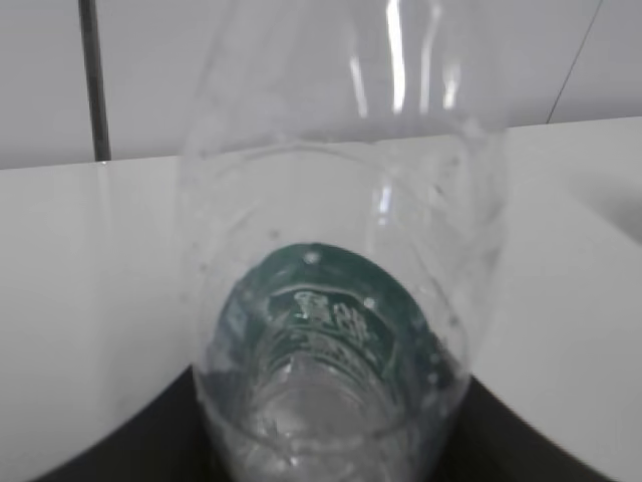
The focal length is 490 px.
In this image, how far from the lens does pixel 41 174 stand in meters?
0.268

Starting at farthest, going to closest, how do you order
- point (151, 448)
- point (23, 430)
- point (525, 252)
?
point (525, 252)
point (23, 430)
point (151, 448)

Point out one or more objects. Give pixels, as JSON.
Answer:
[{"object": "bottle", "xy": [337, 300]}]

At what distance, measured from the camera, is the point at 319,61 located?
0.337 meters

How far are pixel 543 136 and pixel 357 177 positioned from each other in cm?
20.6

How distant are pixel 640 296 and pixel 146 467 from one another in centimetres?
27.5

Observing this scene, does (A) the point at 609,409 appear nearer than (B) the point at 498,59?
Yes

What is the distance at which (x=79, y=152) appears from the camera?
11.36 inches

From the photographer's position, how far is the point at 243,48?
306 mm

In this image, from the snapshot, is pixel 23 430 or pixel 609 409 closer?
pixel 23 430

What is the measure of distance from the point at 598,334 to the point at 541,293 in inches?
1.22

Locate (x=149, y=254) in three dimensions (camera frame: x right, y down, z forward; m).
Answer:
(-0.079, 0.014, 0.229)

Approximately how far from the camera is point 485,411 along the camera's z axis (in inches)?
3.33

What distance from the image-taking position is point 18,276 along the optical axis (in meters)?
0.205

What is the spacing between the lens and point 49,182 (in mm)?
262

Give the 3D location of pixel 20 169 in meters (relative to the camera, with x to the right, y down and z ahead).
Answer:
(-0.162, -0.030, 0.269)

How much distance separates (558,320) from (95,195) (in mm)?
239

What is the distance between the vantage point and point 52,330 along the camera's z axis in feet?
0.611
